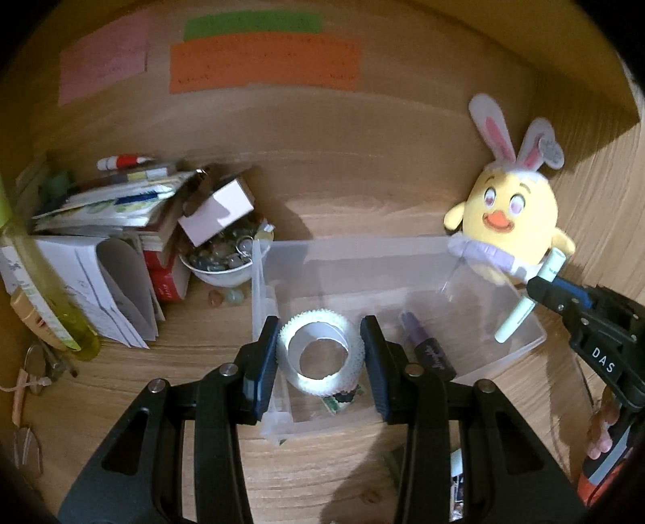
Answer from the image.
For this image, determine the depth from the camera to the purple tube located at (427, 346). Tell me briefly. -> Looks like 20.5 cm.
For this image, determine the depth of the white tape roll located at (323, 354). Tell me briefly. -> Looks like 22.4 cm.
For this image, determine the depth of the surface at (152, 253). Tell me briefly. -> Looks like 19.0 cm.
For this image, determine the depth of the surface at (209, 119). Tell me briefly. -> Looks like 21.9 cm.
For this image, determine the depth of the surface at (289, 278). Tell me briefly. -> Looks like 25.3 cm.
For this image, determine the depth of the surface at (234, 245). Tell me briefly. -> Looks like 23.9 cm.
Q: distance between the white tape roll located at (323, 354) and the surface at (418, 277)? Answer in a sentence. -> I get 15.6 cm.
